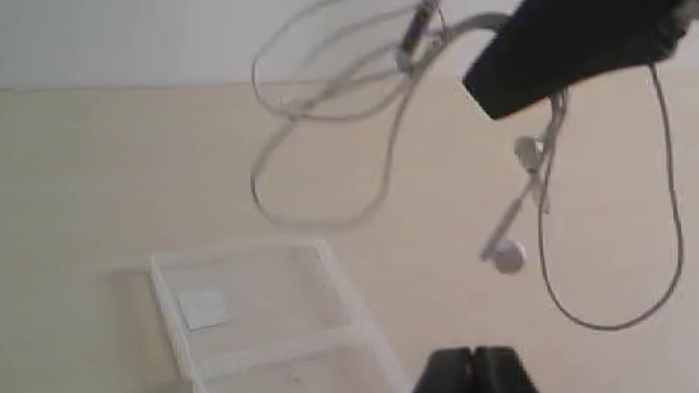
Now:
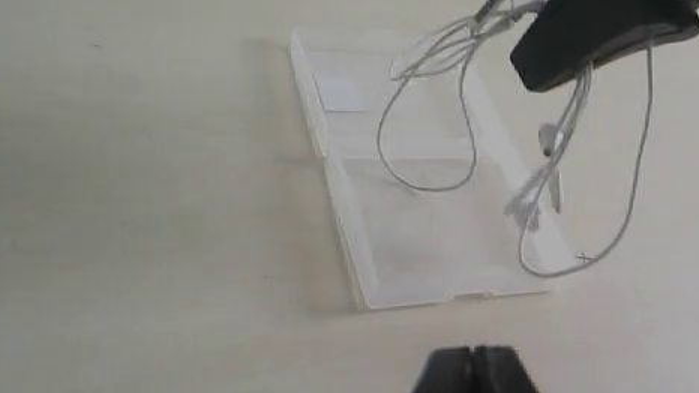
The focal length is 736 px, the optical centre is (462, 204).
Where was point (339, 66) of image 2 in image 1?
[203, 280]
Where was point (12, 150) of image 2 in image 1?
out of view
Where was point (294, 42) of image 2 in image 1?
[155, 266]
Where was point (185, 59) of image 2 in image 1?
[45, 308]
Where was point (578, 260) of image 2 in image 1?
out of view
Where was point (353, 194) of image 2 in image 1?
out of view
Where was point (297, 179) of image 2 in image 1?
out of view
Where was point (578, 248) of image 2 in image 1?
out of view
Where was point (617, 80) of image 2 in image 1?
[475, 231]
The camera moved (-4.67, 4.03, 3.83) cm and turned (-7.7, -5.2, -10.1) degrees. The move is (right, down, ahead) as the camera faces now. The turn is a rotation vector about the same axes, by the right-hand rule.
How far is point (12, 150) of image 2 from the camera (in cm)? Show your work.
In image 1: out of view, so can't triangulate
Estimated depth ≈ 32.7 cm
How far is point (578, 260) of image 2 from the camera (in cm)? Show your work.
In image 1: out of view, so can't triangulate
Estimated depth ≈ 40.1 cm
